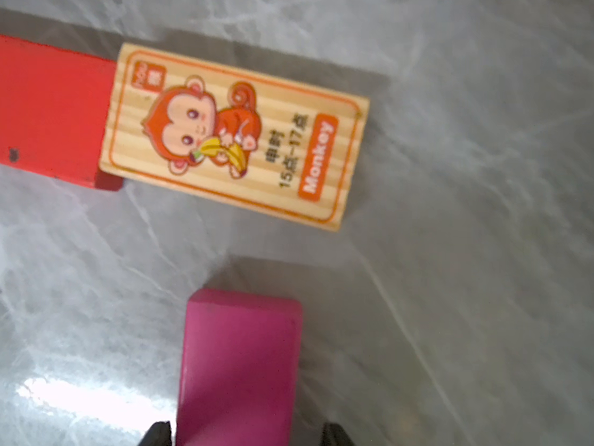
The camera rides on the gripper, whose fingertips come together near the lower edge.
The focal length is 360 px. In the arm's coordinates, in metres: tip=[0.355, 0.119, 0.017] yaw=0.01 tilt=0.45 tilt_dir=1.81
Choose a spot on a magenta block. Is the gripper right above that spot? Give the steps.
Magenta block: pixel (237, 391)
Spot straight below the gripper: (248, 444)
Offset right in the image ≈ -0.002 m
Offset up in the image ≈ 0.018 m
Image right, in the arm's axes = (cos(yaw), sin(yaw)) = (cos(0.01), sin(0.01)) = (1.000, 0.010)
Image up, in the arm's axes = (-sin(yaw), cos(yaw)) = (-0.010, 1.000)
Move = offset right * image right + offset up * image up = -0.002 * (1.000, 0.010) + 0.018 * (-0.010, 1.000) = (-0.002, 0.018) m
Goal = tip + move = (0.355, 0.119) + (-0.002, 0.018) = (0.353, 0.137) m
Distance to move = sqrt((-0.002)^2 + 0.018^2) = 0.018 m
Lined up (within 0.02 m)? 0.018 < 0.02, so yes
